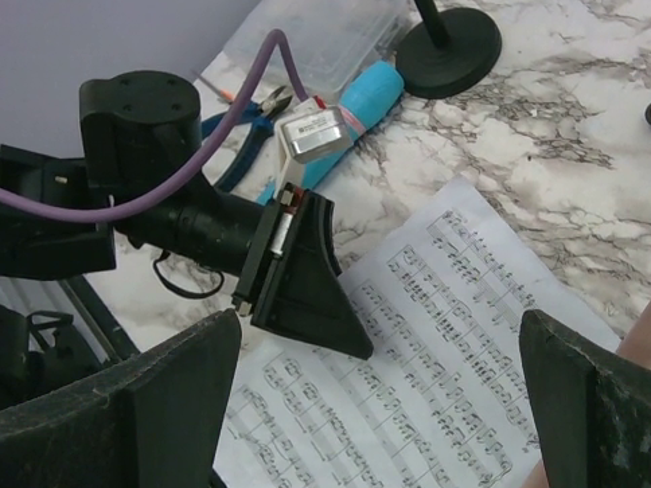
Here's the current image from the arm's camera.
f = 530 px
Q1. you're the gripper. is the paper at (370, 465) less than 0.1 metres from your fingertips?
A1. No.

